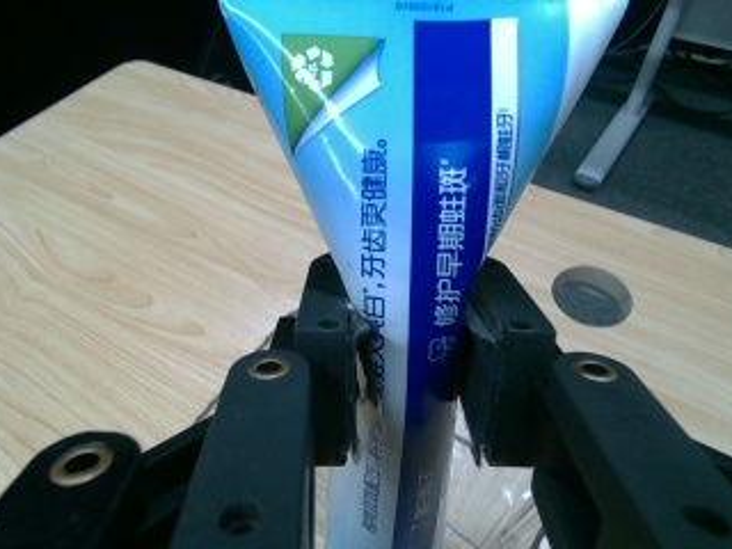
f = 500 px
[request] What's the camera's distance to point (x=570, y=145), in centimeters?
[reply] Approx. 140.6 cm
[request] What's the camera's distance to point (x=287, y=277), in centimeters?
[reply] Approx. 35.1 cm
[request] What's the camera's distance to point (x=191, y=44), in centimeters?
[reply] Approx. 126.5 cm
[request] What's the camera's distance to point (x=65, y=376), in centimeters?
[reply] Approx. 31.1 cm
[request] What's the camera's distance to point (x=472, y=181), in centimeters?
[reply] Approx. 7.5 cm
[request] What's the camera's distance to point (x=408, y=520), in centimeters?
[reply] Approx. 9.7 cm
